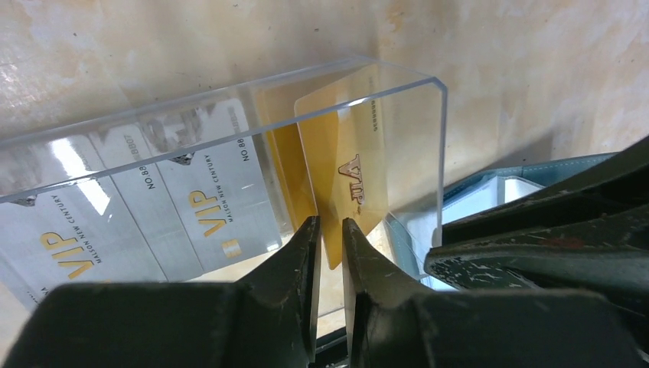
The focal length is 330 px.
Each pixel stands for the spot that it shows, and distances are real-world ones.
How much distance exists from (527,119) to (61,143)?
25.9 centimetres

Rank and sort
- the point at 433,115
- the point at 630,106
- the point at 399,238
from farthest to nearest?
the point at 630,106
the point at 399,238
the point at 433,115

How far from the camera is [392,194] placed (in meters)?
0.211

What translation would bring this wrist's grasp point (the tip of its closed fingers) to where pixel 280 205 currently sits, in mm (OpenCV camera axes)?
(-26, -8, 25)

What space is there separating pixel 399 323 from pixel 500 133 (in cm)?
20.8

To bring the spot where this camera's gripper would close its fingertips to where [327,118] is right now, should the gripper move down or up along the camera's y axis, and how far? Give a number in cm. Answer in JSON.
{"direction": "up", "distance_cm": 4.5}

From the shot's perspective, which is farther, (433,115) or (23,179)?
(433,115)

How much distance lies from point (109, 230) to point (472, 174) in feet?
0.702

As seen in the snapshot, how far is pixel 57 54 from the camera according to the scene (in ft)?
0.406

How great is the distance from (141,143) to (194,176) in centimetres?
2.6

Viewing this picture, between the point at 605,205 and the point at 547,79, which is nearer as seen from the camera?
the point at 605,205

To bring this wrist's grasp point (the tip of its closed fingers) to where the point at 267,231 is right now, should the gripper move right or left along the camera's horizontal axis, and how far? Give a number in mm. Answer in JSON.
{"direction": "left", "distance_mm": 33}

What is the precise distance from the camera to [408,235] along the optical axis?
221 millimetres

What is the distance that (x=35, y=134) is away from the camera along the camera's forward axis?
13.3 centimetres

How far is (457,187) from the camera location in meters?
0.223

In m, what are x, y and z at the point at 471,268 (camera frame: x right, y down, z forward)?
(0.055, 0.033, 0.129)

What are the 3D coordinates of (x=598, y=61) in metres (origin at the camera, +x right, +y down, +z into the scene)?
(0.178, -0.081, 0.216)

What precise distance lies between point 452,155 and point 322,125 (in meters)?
0.116

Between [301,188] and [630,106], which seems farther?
[630,106]

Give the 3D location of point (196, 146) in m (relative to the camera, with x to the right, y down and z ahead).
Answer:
(-0.057, -0.016, 0.141)

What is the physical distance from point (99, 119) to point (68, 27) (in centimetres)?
3.5

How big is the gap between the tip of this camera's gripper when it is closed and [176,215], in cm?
7.3

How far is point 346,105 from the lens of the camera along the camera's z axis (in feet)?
0.434

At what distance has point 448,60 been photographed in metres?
0.180

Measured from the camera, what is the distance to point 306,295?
9.7 cm

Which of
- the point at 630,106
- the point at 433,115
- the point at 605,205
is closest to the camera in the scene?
the point at 605,205

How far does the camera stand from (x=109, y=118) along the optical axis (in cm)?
13.9
